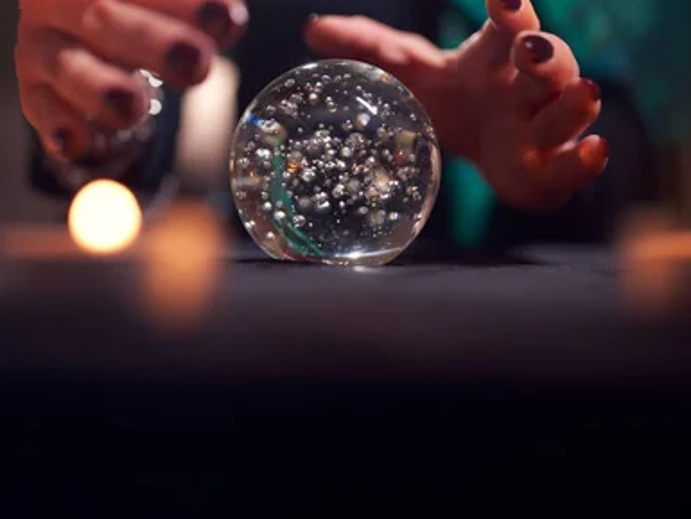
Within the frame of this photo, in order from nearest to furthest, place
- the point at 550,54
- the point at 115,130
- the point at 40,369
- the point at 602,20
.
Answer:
the point at 40,369
the point at 550,54
the point at 115,130
the point at 602,20

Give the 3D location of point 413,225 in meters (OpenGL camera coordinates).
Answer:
(0.04, 0.02, -0.46)

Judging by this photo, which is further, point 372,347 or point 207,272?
point 207,272

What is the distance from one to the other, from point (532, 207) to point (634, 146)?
40cm

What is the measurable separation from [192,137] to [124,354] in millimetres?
1140

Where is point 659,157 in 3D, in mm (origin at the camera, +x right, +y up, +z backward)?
(409, 134, -1126)

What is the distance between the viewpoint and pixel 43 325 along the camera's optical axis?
0.81ft

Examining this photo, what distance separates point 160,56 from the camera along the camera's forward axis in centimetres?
47

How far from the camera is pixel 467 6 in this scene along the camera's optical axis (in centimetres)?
94

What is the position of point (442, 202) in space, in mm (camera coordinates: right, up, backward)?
(111, 66, -982)

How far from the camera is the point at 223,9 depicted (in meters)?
0.46

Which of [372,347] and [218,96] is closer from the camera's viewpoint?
[372,347]

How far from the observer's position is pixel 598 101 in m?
0.53

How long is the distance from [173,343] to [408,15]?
2.83ft

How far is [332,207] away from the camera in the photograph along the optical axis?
17.1 inches

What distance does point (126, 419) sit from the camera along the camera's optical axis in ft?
0.65

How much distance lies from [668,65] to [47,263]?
908 mm

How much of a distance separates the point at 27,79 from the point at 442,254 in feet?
1.06

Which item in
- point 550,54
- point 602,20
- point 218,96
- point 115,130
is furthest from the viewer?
point 218,96

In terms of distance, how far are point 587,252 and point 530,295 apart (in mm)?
277

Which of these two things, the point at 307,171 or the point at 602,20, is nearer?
the point at 307,171

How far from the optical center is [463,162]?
0.95 m

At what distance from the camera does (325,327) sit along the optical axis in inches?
9.9
